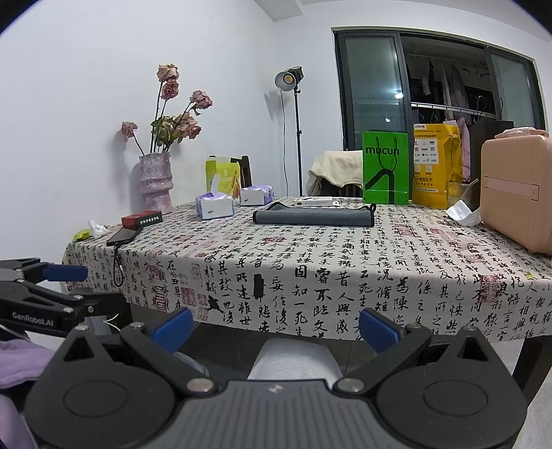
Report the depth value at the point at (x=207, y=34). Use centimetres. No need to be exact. About 110cm
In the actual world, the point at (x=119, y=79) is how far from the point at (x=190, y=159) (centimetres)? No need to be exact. About 57cm
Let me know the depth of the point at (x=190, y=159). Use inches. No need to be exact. About 47in
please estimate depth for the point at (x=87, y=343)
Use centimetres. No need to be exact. About 6cm
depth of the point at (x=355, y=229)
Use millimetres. About 551mm
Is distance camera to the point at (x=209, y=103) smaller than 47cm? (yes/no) No
